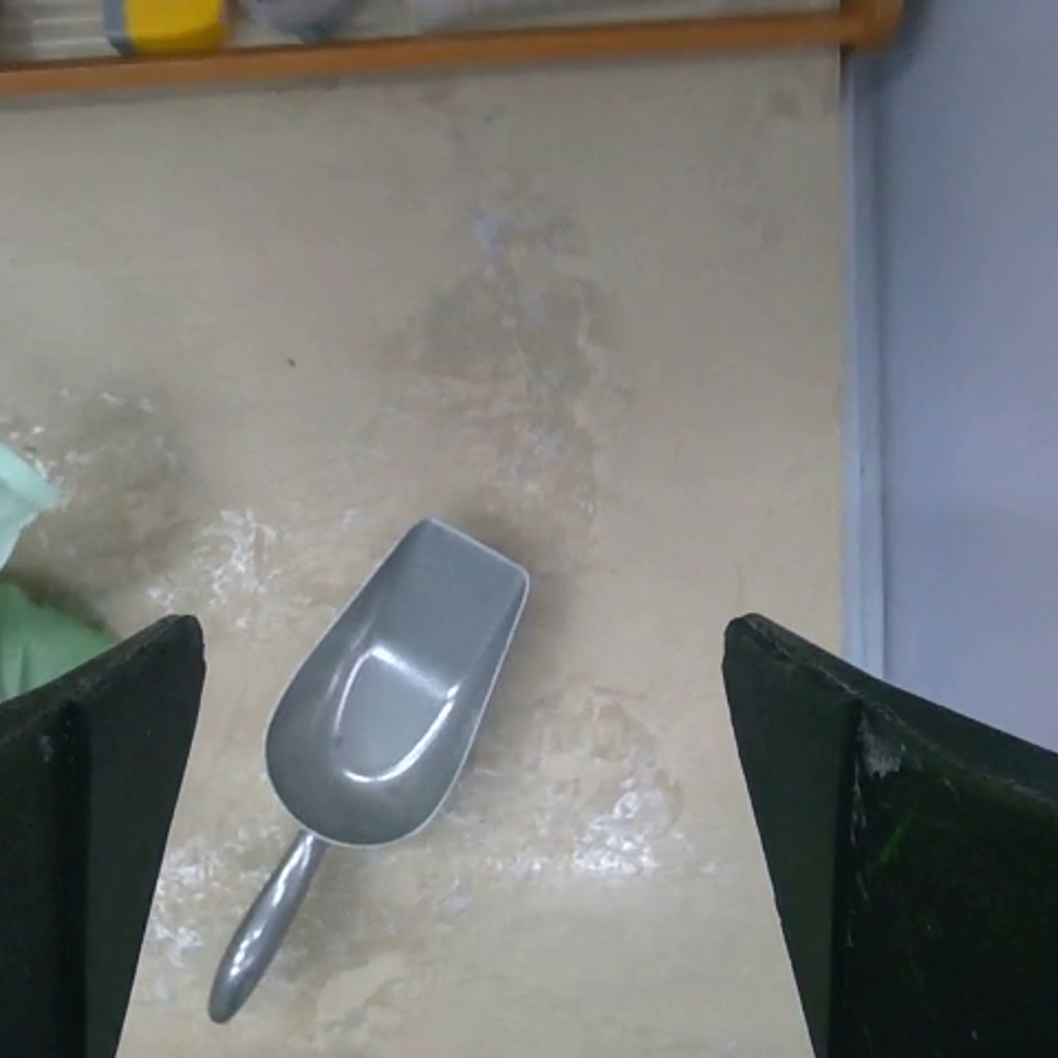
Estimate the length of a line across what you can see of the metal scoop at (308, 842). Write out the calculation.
Real size ≈ 22.9 cm
Endpoints: (210, 1016), (480, 543)
Size in the image = √((480 − 210)² + (1016 − 543)²) = 545 px
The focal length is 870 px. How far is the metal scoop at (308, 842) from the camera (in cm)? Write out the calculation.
Distance from the camera = focal length × real size ÷ size in the image = 870 × 22.9 ÷ 545 = 36.6 cm
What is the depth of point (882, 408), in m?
0.375
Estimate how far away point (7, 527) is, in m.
0.321
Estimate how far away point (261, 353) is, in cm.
39.6
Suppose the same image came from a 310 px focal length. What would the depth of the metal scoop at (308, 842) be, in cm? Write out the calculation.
Distance from the camera = focal length × real size ÷ size in the image = 310 × 22.9 ÷ 545 = 13.0 cm
